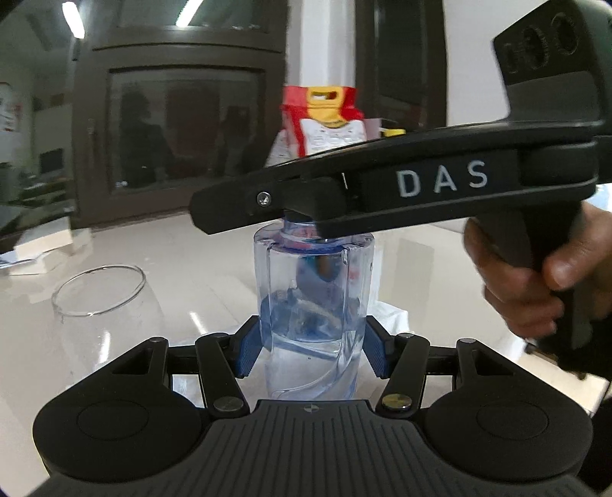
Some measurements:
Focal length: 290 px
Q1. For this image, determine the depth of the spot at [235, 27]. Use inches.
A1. 29.0 inches.

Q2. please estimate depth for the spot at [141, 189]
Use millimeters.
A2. 758 millimeters.

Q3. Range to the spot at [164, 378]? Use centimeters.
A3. 6.9 centimeters.

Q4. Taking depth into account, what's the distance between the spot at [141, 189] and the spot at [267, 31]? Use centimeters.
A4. 70.3 centimeters.

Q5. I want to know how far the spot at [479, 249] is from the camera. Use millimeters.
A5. 120 millimeters.

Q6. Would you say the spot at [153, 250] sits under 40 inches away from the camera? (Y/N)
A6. Y.

